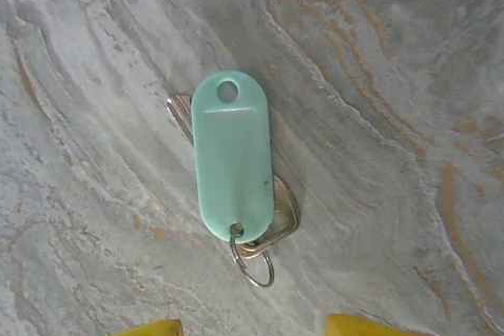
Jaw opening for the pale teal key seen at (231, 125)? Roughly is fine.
Around 22 mm, I'd say.

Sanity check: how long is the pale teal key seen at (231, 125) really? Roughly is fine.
I'd put the pale teal key seen at (231, 125) at 50 mm.

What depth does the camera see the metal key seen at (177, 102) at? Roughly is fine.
Roughly 122 mm.

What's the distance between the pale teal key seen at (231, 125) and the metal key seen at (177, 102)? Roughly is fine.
~18 mm

